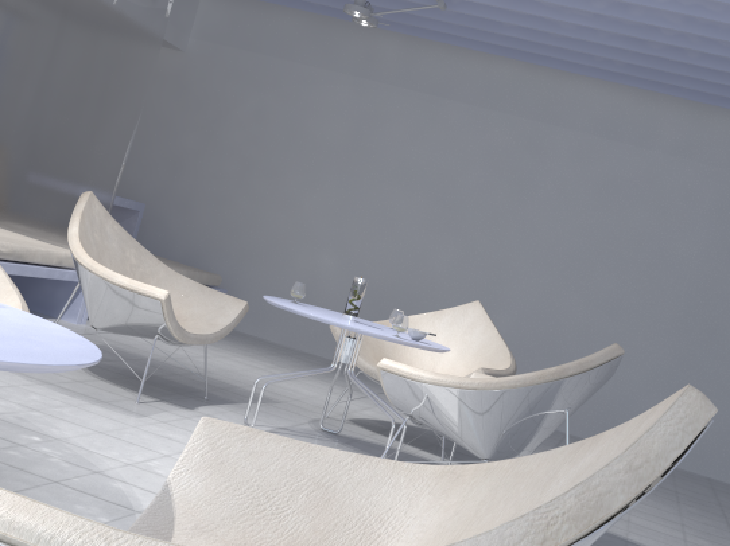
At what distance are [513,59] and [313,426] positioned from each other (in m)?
4.33

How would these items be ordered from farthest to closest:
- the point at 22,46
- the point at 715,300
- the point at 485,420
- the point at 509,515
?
the point at 715,300 > the point at 22,46 > the point at 485,420 > the point at 509,515

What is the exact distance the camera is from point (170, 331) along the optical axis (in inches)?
189

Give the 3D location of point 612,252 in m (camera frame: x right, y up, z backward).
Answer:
(1.78, 0.15, -8.63)

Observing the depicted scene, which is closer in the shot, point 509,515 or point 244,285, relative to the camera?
point 509,515

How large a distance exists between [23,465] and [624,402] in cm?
601

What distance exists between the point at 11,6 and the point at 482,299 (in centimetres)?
391

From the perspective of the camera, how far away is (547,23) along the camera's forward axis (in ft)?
24.0

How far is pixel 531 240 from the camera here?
8.77 metres

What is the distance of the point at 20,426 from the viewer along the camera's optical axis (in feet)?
12.2

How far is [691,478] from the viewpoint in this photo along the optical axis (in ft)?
26.3

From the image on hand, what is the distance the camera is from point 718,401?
331 inches

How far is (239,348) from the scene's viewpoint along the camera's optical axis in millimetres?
7928

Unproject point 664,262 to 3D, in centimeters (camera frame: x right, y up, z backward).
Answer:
(213, 7, -854)

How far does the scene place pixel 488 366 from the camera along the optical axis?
5.99 m

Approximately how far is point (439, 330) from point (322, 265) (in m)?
2.99

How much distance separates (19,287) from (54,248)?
54 cm

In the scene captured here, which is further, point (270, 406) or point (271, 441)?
point (270, 406)

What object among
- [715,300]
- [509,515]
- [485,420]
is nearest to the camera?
[509,515]

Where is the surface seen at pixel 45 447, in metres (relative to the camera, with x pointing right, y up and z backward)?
(-0.95, -0.52, -3.54)

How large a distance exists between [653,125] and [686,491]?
2.78 metres

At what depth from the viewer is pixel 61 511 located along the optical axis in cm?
119

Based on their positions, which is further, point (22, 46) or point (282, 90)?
point (282, 90)
